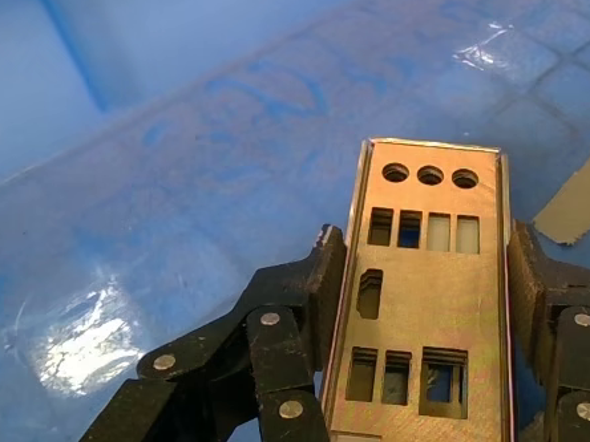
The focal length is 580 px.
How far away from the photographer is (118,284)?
210 mm

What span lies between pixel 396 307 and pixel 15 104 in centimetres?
17.0

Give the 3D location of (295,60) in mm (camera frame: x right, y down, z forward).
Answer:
(2, -74, 271)

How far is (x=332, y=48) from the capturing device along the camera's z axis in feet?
0.895

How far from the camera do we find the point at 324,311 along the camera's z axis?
14.0 cm

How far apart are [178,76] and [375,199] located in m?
0.129

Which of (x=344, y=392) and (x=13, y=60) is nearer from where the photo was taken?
(x=344, y=392)

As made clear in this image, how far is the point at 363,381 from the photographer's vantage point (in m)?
0.149

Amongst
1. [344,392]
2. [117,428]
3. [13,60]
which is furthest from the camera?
[13,60]

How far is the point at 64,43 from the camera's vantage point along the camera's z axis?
23.8 cm

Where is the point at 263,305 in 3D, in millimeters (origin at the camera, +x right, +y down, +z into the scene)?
(-6, 18, 125)

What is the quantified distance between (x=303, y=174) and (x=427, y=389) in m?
0.106

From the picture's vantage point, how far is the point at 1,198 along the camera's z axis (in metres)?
0.247

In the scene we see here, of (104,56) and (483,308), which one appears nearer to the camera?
(483,308)

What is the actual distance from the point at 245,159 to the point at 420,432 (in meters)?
0.136

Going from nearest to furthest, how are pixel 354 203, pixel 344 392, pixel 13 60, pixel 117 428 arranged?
pixel 117 428 → pixel 344 392 → pixel 354 203 → pixel 13 60

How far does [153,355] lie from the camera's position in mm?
116

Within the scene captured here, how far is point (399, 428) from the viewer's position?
13.5cm

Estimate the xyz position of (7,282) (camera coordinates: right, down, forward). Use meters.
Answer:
(-0.098, 0.022, 0.220)

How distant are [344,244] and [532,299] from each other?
0.193 ft

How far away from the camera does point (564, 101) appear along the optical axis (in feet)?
0.743

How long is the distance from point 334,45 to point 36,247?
151 mm

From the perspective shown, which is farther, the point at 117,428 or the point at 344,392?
the point at 344,392
